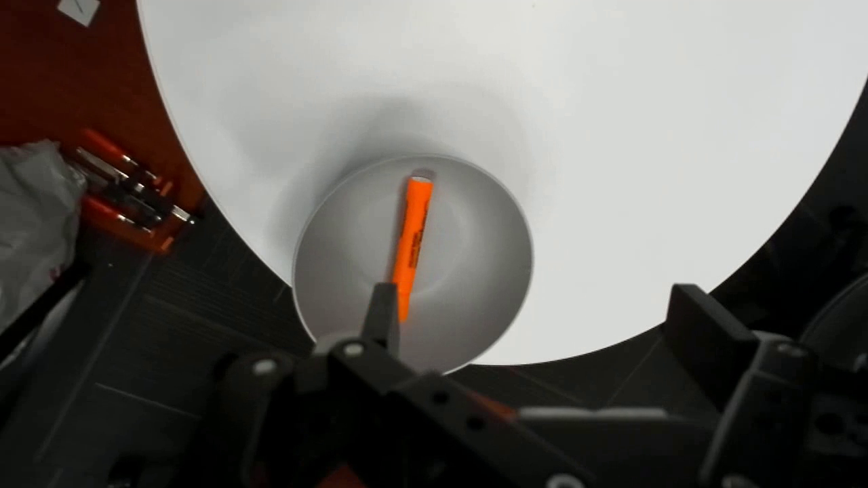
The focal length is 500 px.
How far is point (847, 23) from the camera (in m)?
0.434
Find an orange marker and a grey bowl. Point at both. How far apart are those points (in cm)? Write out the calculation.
Orange marker: at (420, 185), depth ~ 35.0 cm
Grey bowl: at (471, 283), depth ~ 40.5 cm
Offset in the image plane ~ 8.3 cm
Depth offset = 40.5 - 35.0 = 5.5 cm
Straight-line distance = sqrt(offset in the image plane**2 + depth offset**2) = sqrt(8.3**2 + 5.5**2) = 10.0 cm
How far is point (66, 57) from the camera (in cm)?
93.3
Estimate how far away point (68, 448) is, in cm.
126.4
